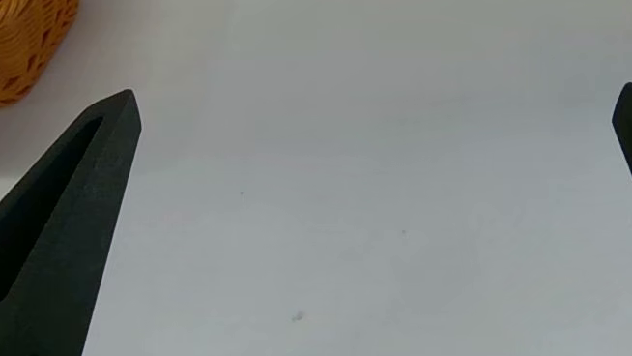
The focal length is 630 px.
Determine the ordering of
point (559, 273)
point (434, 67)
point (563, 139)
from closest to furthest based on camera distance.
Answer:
point (559, 273), point (563, 139), point (434, 67)

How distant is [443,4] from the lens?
41.2 centimetres

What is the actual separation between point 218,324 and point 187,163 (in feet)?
0.310

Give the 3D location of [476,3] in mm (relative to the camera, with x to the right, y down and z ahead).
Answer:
(109, -118, 413)

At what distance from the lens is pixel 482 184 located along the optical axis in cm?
31.9

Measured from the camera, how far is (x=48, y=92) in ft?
1.207

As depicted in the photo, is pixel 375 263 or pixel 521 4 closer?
pixel 375 263

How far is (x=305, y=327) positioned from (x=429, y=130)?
13.2 centimetres

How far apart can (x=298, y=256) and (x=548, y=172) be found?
0.138m

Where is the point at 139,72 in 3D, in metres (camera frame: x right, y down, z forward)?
(-0.107, -0.065, 0.377)

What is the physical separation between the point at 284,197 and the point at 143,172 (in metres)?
0.077

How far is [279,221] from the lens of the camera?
0.308 metres

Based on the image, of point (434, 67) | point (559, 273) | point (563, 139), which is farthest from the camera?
point (434, 67)

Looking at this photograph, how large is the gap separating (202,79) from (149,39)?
0.056 metres

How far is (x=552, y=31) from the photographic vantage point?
39.3 cm

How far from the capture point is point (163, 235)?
0.304 metres

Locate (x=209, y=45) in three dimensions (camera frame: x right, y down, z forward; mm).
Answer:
(-68, -84, 391)

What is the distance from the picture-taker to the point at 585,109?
350 mm

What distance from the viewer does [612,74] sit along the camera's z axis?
1.205 ft

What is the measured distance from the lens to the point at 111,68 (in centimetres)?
38.0

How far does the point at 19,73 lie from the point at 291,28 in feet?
0.538

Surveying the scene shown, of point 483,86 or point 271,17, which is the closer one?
point 483,86

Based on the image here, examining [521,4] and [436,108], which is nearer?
[436,108]
